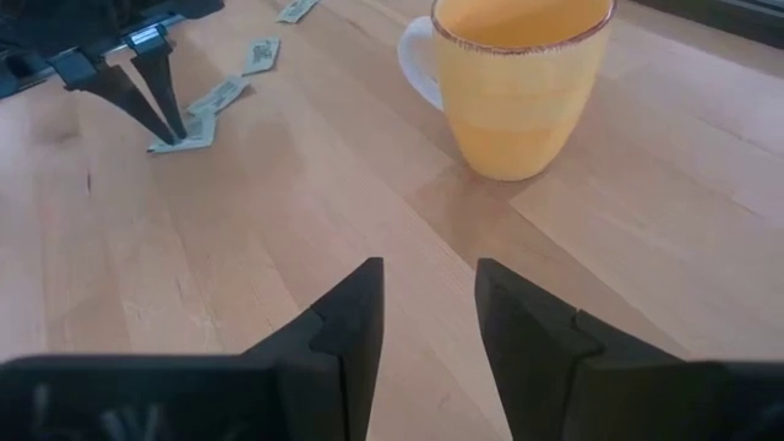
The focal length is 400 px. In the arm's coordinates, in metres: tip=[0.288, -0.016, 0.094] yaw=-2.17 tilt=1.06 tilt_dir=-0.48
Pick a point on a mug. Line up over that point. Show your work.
Mug: at (518, 48)
Spot straight below the gripper: (459, 397)
Gap right in the image: about 0.044 m
Gap up in the image: about 0.114 m
Image right, in the arm's axes = (cos(yaw), sin(yaw)) = (cos(-2.17), sin(-2.17)) = (-0.564, -0.826)
Image up, in the arm's axes = (-sin(yaw), cos(yaw)) = (0.826, -0.564)
Move = gap right * image right + gap up * image up = 0.044 * (-0.564, -0.826) + 0.114 * (0.826, -0.564) = (0.069, -0.101) m
Target = tip + move = (0.288, -0.016) + (0.069, -0.101) = (0.357, -0.117) m
Length of the move = sqrt(0.069^2 + (-0.101)^2) = 0.122 m
Already lined up (within 0.02 m)? 0.122 >= 0.02, so no
